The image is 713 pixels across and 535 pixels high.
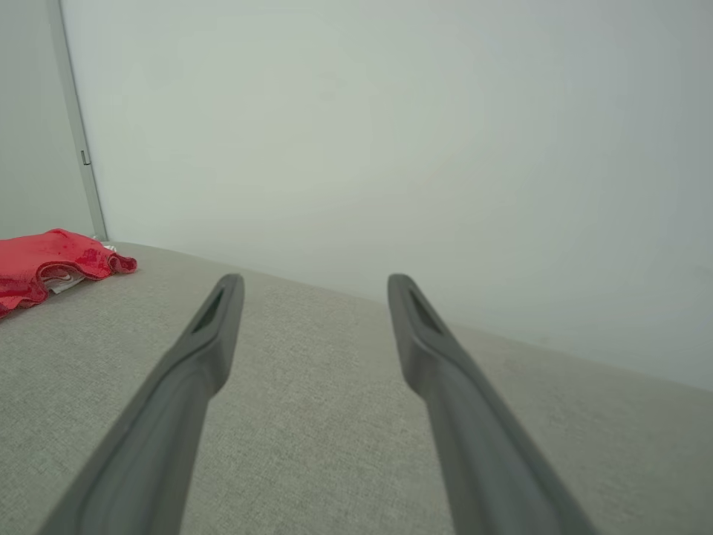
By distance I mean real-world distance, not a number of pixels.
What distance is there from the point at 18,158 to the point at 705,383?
4.248 ft

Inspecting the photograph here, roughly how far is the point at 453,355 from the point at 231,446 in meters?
0.224

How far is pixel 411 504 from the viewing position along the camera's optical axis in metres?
0.226

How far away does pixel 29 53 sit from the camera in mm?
658

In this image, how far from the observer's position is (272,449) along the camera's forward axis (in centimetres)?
24.7

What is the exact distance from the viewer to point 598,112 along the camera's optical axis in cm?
48.7

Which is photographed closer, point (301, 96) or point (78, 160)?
point (301, 96)

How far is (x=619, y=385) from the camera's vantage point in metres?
0.372

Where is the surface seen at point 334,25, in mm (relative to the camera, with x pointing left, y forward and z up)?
(34, 551, 376)

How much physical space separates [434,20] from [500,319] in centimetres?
45.6

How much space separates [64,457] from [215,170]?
60.3cm

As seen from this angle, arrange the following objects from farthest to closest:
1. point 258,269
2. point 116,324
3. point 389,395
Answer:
point 258,269 → point 116,324 → point 389,395

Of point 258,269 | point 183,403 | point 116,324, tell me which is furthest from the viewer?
point 258,269

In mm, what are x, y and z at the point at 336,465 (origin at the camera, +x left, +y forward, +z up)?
(14, 242, -132)

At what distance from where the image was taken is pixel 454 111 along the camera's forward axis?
53.8cm

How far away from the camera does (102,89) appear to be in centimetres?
74.7

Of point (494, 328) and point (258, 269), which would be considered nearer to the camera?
point (494, 328)

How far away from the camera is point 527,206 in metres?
0.549

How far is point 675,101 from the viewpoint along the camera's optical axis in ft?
1.504

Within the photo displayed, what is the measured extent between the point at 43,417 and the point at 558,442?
1.277 ft

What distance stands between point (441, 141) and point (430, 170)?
0.045m

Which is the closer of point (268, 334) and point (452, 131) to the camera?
point (268, 334)

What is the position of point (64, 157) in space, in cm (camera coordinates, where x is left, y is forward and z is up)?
(70.0, 77.7, 26.6)
